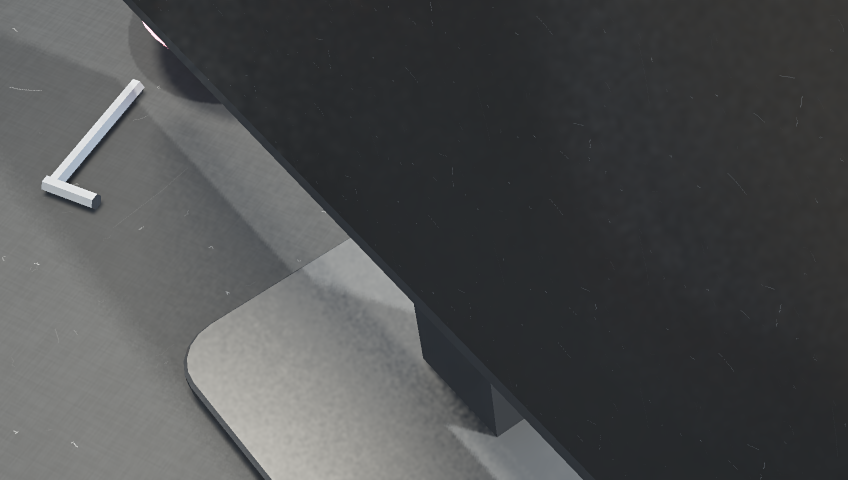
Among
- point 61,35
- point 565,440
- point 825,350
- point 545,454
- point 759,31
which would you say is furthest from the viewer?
point 61,35

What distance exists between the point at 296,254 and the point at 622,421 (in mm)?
289

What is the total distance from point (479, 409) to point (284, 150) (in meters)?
0.142

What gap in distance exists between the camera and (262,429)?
75.2 centimetres

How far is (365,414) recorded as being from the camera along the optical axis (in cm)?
75.2

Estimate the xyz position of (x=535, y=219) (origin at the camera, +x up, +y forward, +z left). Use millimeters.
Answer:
(7, 545, -36)

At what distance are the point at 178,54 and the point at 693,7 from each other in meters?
0.450

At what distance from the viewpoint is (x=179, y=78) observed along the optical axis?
915 mm

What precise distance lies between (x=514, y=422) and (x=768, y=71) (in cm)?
37.5

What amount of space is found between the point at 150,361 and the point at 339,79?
0.223m

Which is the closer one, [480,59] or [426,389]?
[480,59]

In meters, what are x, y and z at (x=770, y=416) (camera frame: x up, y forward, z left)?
(-0.050, 0.478, -0.098)

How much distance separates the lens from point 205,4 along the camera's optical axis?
726 mm

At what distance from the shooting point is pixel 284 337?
0.784 metres

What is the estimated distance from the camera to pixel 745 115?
0.404 metres

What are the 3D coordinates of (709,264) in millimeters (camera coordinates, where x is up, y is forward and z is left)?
(-7, 460, -78)

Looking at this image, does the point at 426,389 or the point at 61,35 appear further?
the point at 61,35

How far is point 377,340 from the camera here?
777 mm

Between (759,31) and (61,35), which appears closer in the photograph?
(759,31)

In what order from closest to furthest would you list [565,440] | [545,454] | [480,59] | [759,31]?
[759,31] → [480,59] → [565,440] → [545,454]

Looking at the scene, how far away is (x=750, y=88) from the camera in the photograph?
395 millimetres

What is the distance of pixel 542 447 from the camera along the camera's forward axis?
0.732 meters

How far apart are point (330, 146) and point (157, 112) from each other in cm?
24.1
